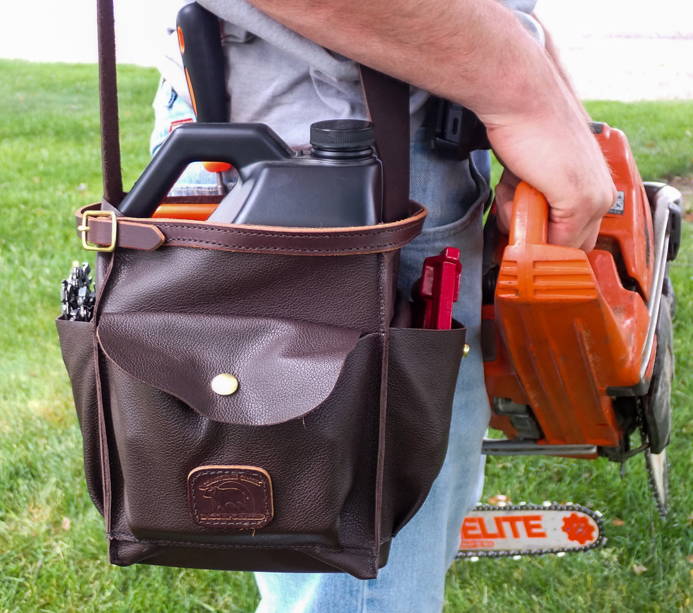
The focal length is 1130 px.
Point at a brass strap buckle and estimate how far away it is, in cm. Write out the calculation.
Location: (86, 228)
Edges: (95, 210), (102, 251)
Span in pixels = √((102 - 95)² + (251 - 210)²) = 42 px
True span ≈ 3.0 cm
Depth = focal length × true span / span in pixels = 1130 × 3.0 / 42 = 80.7 cm
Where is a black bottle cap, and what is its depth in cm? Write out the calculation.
Location: (342, 135)
Edges: (310, 135), (375, 135)
Span in pixels = 375 - 310 = 65 px
True span ≈ 4.6 cm
Depth = focal length × true span / span in pixels = 1130 × 4.6 / 65 = 80.0 cm
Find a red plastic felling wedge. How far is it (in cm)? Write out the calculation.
Location: (437, 291)
Edges: (427, 328), (449, 247)
Span in pixels = √((449 - 427)² + (328 - 247)²) = 84 px
True span ≈ 6.6 cm
Depth = focal length × true span / span in pixels = 1130 × 6.6 / 84 = 88.8 cm
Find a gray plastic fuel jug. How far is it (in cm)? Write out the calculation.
Location: (276, 173)
Edges: (145, 169), (382, 178)
Span in pixels = √((382 - 145)² + (178 - 169)²) = 237 px
True span ≈ 17.1 cm
Depth = focal length × true span / span in pixels = 1130 × 17.1 / 237 = 81.5 cm
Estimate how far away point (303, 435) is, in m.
0.81
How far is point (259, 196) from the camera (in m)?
0.81
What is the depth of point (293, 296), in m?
0.82
